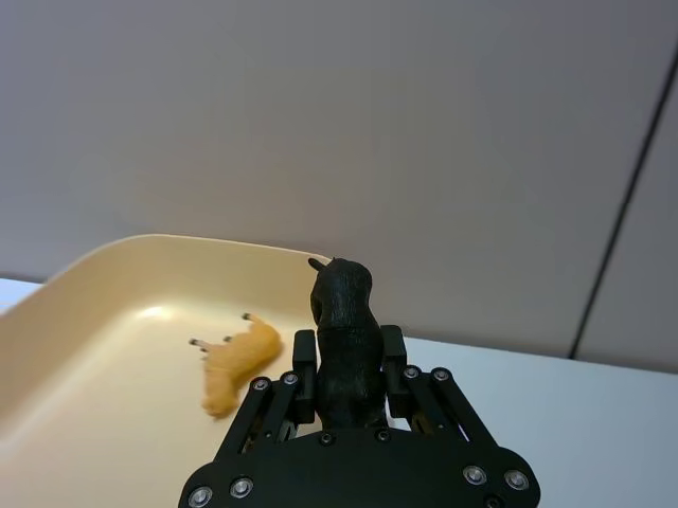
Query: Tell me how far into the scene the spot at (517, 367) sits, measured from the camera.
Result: Depth: 330mm.
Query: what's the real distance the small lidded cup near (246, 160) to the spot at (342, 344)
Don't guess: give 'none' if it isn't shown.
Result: none
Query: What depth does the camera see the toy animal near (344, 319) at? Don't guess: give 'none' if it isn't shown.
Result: 162mm or so.
